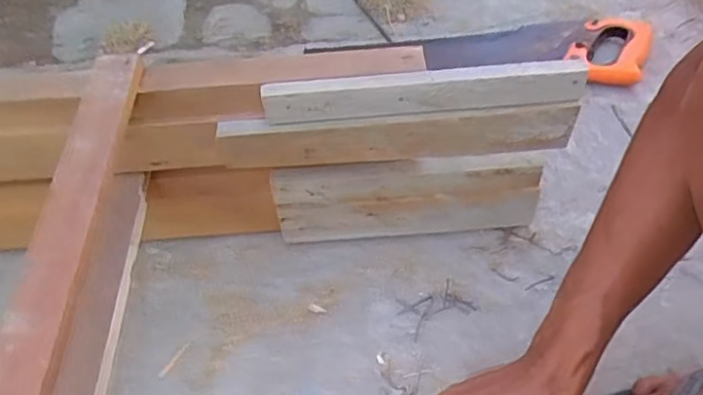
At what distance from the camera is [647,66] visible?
831 mm

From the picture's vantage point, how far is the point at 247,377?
62.3 cm

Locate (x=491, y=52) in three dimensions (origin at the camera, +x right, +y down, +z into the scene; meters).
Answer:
(0.203, -0.212, 0.866)

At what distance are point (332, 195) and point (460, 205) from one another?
0.480 ft

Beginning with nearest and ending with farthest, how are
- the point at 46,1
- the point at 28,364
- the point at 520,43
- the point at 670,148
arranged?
the point at 28,364 → the point at 670,148 → the point at 520,43 → the point at 46,1

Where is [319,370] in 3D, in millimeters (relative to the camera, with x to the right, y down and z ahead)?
(-33, 181, 623)

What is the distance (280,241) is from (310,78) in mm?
232

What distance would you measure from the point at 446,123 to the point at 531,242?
214mm

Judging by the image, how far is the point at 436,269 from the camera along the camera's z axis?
27.00 inches

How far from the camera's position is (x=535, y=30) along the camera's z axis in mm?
904

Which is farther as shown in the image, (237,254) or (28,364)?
(237,254)

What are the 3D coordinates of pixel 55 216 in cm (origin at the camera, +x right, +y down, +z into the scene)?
(-22.0, 1.4, 44.4)

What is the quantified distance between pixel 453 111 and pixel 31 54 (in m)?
0.72

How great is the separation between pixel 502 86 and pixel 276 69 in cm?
20.9

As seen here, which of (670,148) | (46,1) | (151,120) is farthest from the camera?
(46,1)

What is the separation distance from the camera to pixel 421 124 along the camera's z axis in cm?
56.6

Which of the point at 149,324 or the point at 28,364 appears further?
the point at 149,324

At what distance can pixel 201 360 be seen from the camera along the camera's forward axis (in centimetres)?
63.9

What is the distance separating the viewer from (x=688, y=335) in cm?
62.2

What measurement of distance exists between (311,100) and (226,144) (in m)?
0.10

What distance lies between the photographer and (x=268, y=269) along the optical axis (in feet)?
2.28

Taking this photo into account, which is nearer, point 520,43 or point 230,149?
point 230,149

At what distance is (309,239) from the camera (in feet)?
2.30
